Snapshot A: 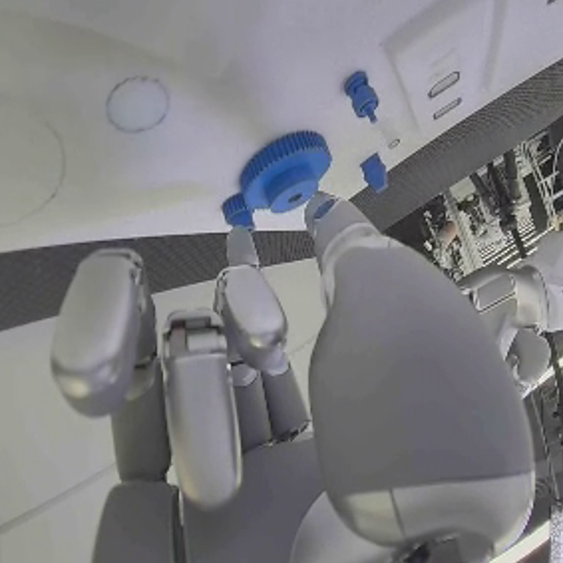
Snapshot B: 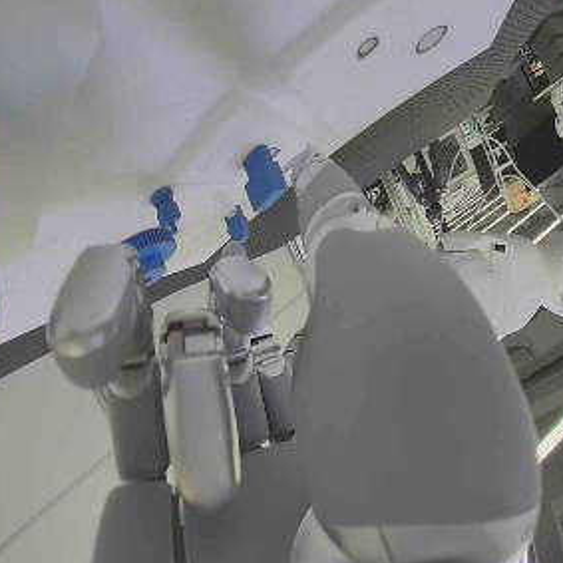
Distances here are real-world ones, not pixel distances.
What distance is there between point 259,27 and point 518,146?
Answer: 3596 millimetres
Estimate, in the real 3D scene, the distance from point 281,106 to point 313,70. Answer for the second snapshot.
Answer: 24 millimetres
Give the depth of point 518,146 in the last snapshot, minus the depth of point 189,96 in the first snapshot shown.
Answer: 2064 millimetres
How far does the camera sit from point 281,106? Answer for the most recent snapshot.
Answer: 131 millimetres
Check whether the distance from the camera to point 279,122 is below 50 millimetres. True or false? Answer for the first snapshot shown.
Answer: False
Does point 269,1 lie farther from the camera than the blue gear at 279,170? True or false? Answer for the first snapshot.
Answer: False
